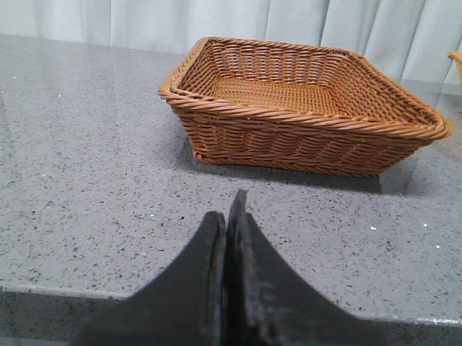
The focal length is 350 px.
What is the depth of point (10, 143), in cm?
31.6
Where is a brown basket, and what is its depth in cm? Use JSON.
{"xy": [303, 119], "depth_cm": 26.3}
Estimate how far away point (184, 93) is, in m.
0.270
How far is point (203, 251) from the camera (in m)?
0.083
